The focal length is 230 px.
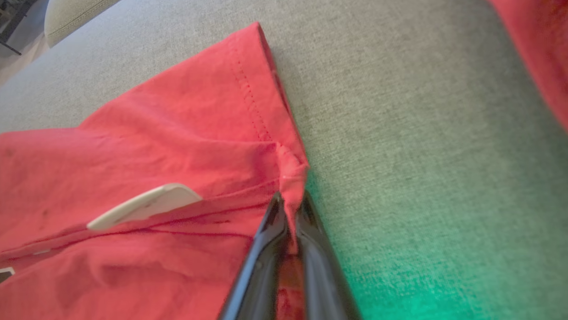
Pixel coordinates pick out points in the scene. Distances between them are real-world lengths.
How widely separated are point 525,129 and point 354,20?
3.46 inches

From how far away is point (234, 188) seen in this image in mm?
102

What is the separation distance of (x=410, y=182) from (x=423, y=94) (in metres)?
0.037

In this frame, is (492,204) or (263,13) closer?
(492,204)

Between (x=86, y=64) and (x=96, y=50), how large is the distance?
0.61 inches

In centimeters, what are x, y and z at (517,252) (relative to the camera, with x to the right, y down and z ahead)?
(7.9, 3.1, 7.0)

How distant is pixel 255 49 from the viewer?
0.372ft

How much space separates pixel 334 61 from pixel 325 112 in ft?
0.089

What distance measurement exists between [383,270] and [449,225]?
0.029m

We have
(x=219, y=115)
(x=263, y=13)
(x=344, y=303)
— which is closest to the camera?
(x=344, y=303)

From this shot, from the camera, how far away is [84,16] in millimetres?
416

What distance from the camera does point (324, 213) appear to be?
94 millimetres

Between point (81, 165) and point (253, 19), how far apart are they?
130mm

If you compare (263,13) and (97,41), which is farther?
(97,41)

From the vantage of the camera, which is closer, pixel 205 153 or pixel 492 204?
pixel 492 204

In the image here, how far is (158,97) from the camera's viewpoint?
5.00 inches

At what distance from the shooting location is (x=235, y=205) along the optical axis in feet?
0.330

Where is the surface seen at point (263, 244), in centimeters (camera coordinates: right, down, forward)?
(-0.7, 2.7, 7.1)

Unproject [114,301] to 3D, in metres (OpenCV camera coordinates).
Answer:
(-0.082, 0.068, 0.103)

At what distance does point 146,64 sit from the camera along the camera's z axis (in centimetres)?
16.7

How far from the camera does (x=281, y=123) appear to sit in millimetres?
105

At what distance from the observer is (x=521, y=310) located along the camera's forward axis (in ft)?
0.213

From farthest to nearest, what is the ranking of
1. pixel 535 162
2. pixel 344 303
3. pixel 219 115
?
pixel 219 115 > pixel 535 162 > pixel 344 303
